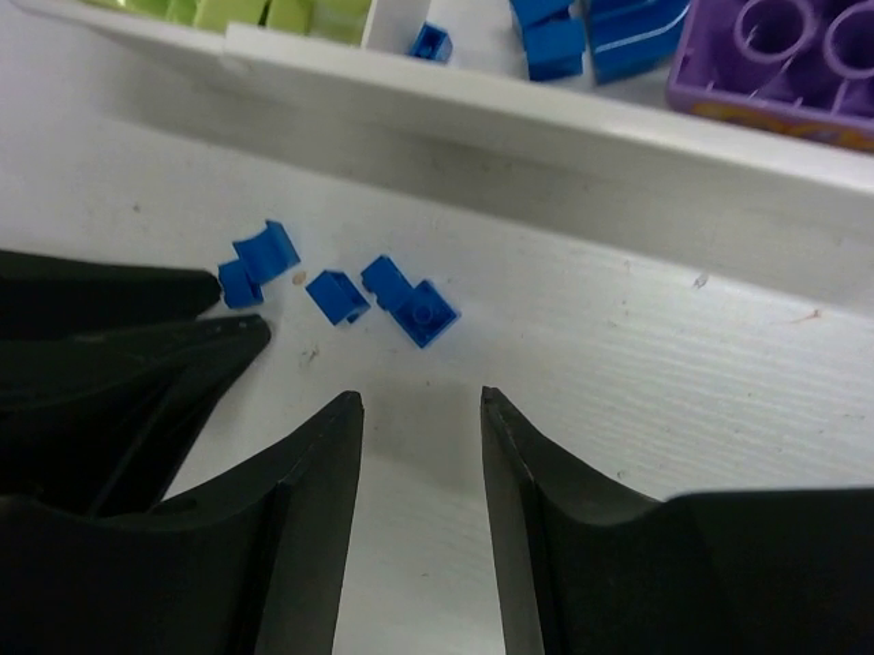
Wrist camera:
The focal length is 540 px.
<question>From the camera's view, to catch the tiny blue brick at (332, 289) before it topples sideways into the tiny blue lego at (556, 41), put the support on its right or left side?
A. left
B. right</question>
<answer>B</answer>
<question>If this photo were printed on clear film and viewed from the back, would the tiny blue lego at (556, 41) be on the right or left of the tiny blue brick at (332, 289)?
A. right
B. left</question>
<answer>B</answer>
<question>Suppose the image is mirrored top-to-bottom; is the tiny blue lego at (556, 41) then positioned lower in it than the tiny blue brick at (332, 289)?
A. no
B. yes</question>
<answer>B</answer>
